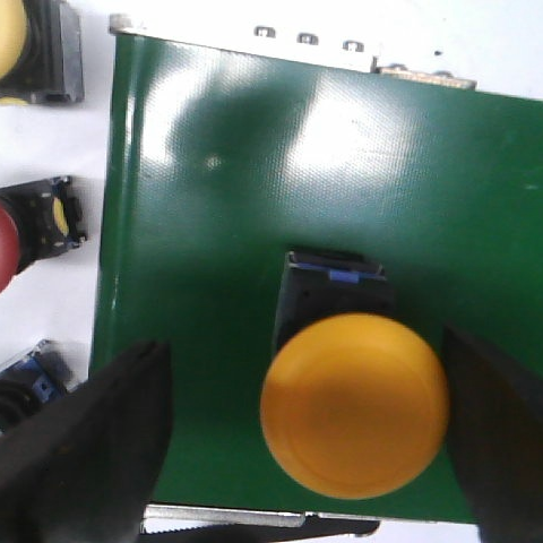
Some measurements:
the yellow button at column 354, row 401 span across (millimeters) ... 40
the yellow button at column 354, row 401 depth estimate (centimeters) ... 11
